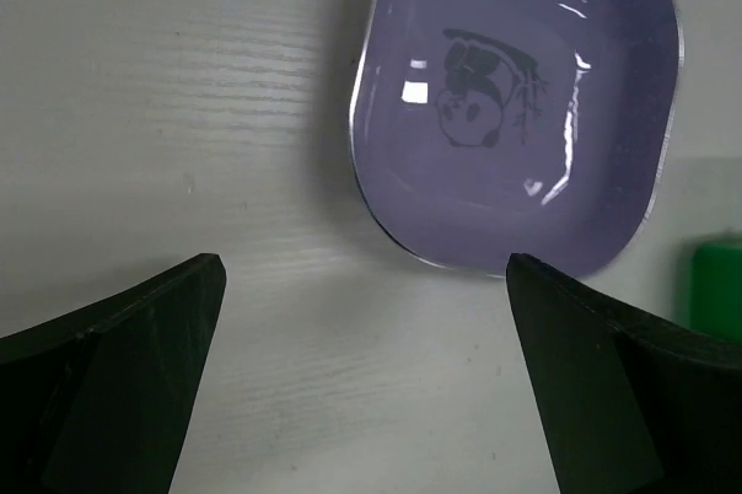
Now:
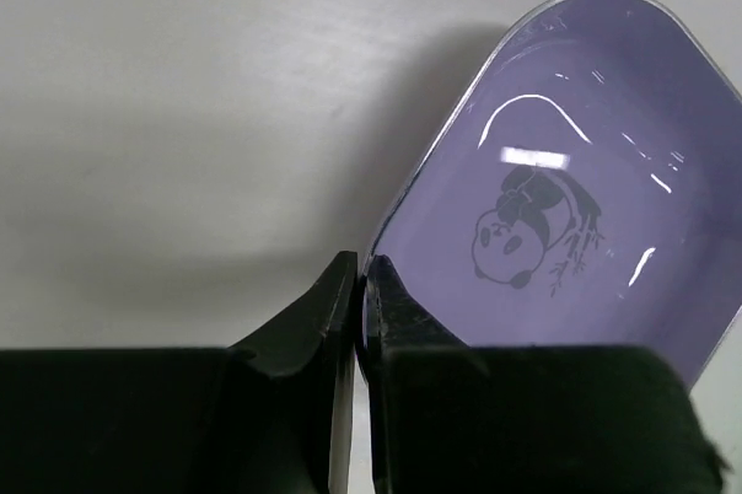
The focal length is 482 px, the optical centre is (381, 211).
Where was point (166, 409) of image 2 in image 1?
on the gripper
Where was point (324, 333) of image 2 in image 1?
on the gripper
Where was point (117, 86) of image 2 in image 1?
out of view
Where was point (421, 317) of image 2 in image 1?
on the gripper
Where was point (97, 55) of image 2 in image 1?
out of view
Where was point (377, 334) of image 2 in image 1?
on the gripper
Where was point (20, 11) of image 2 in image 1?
out of view
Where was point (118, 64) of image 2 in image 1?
out of view
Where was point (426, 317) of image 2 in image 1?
on the gripper
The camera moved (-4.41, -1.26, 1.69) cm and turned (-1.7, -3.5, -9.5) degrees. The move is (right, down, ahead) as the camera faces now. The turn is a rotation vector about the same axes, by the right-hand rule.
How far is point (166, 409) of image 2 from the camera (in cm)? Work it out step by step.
In image 1: it moves with the camera, so can't triangulate
Depth ~ 3.1 cm
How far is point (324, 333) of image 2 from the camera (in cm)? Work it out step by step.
In image 1: it moves with the camera, so can't triangulate
Depth ~ 8.5 cm
